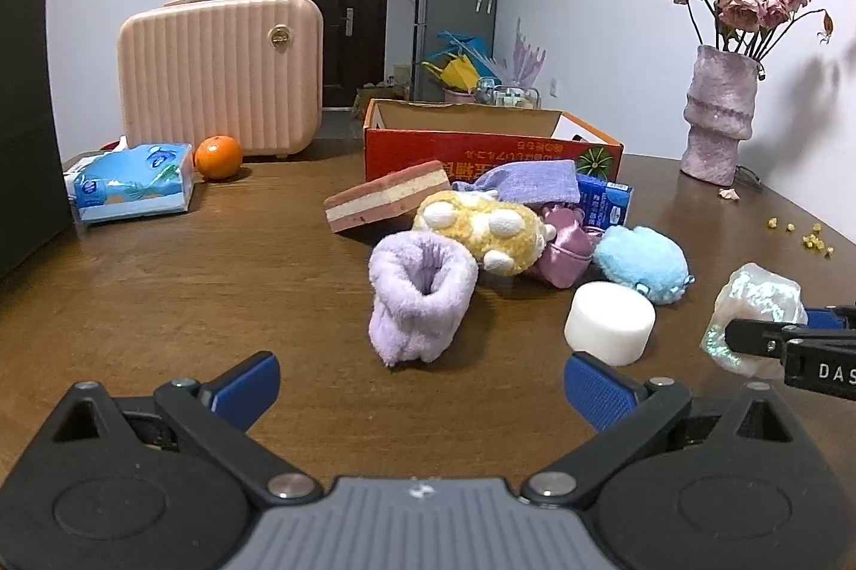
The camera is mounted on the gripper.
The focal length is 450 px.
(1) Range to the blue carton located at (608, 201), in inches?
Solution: ~16.9 in
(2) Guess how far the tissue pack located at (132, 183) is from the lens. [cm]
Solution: ~40.2 cm
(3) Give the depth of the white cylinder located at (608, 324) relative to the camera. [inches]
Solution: ~10.4 in
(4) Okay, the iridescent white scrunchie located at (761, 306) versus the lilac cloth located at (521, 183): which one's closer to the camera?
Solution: The iridescent white scrunchie
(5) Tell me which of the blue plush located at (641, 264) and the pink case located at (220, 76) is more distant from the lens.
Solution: The pink case
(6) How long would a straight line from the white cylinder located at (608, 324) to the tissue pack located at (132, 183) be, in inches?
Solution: ~18.3 in
